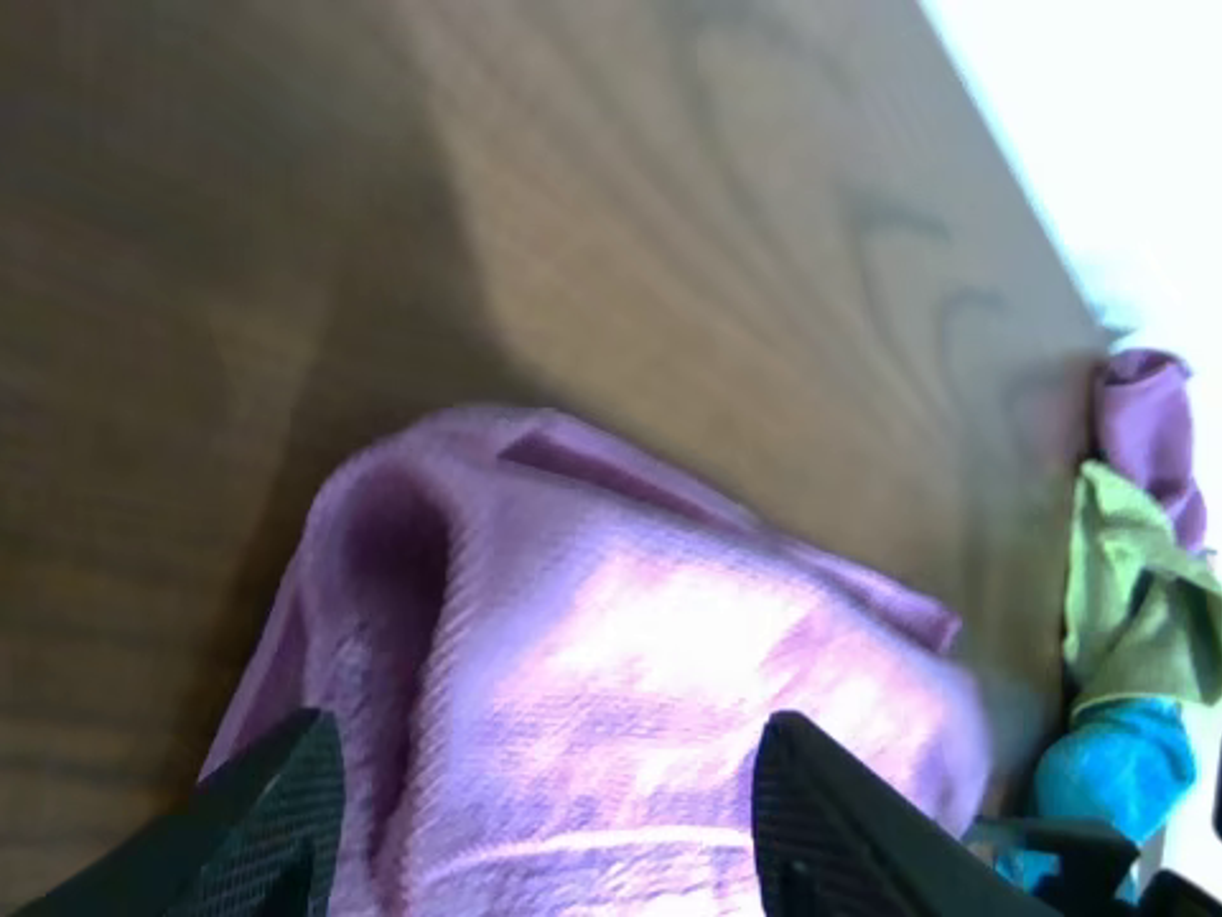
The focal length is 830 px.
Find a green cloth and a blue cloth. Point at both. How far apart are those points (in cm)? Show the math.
Green cloth: at (1149, 648), depth ≈ 51.7 cm
Blue cloth: at (1113, 775), depth ≈ 53.8 cm
Difference in the image plane ≈ 8.9 cm
Depth difference = 53.8 - 51.7 = 2.1 cm
Straight-line distance = sqrt(difference in the image plane^2 + depth difference^2) = sqrt(8.9^2 + 2.1^2) = 9.1 cm
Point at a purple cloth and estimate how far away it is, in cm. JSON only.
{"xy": [1141, 403], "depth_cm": 52.9}
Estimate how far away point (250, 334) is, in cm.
13.6
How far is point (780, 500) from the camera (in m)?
0.265
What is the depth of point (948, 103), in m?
0.338
